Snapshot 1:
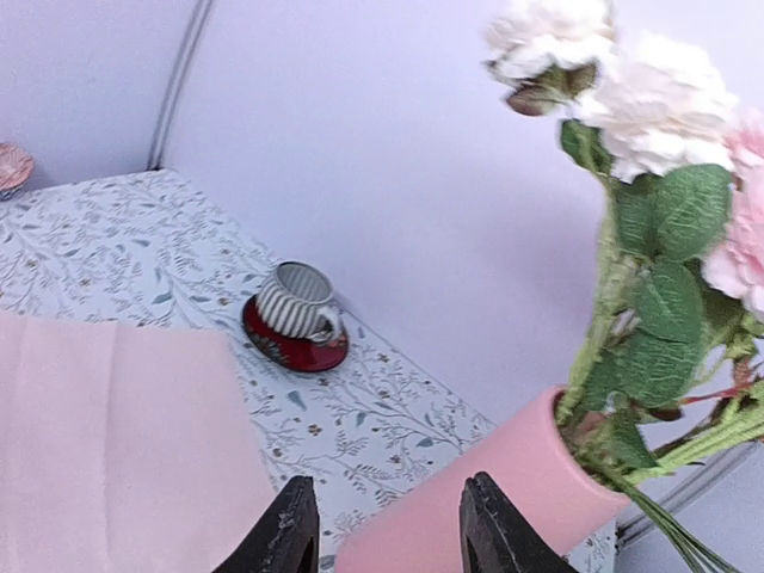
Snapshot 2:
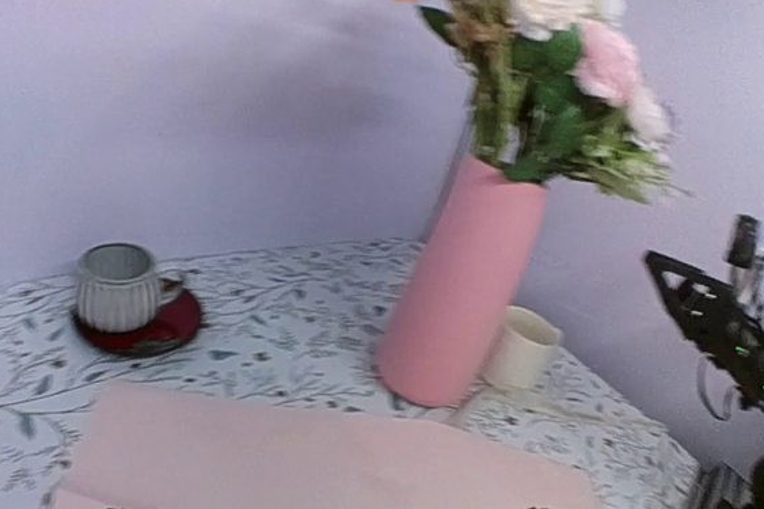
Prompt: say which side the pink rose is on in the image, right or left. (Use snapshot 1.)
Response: right

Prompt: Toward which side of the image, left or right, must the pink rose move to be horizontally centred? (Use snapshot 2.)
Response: left

